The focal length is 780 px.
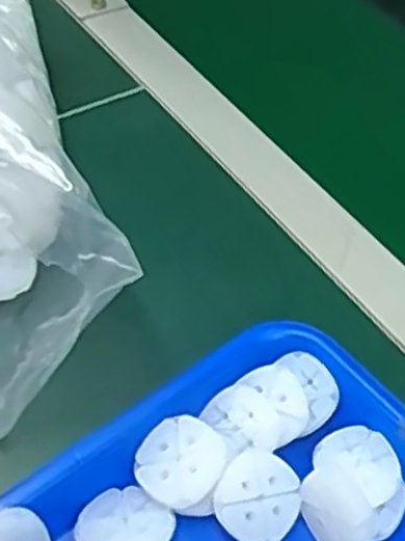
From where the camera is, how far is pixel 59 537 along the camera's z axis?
32.4 centimetres

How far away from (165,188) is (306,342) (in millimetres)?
203

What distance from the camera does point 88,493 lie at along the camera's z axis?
0.326 meters

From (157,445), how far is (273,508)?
0.054 m

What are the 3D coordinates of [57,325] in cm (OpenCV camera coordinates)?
(-6.1, 2.4, 34.7)

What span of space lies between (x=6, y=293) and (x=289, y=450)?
16.1 centimetres

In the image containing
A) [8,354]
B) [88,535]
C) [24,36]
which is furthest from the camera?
[24,36]

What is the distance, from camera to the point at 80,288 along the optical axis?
343 mm

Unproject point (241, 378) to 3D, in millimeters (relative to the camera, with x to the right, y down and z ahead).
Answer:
(18, 48, 351)

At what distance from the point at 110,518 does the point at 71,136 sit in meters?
0.271

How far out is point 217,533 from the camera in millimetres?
318

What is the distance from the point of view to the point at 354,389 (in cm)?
34.9

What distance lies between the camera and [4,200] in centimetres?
39.0

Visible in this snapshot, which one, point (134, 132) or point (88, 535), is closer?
point (88, 535)

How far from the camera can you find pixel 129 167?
0.524m

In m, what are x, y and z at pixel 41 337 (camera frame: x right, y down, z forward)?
(-0.069, 0.029, 0.350)

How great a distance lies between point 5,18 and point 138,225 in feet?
0.500

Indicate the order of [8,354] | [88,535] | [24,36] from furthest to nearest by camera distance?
[24,36], [8,354], [88,535]

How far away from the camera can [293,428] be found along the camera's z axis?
1.115 ft

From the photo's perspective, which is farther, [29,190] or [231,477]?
[29,190]

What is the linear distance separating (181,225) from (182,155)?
0.155ft

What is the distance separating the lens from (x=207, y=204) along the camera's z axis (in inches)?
20.46

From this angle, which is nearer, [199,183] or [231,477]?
[231,477]
